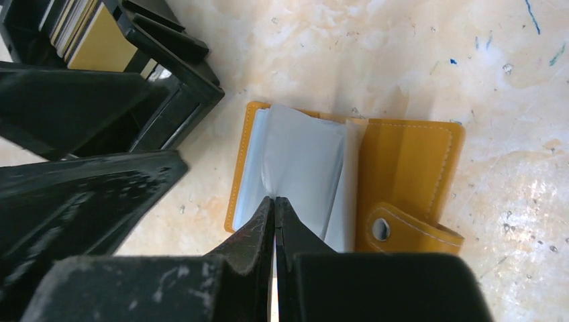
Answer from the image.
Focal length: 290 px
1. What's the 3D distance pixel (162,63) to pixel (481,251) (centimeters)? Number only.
21.8
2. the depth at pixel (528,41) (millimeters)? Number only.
145
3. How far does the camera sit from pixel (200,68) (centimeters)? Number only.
22.0
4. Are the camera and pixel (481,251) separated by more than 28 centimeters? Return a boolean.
False
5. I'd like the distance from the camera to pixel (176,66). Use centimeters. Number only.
18.4
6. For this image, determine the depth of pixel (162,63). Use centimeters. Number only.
18.1
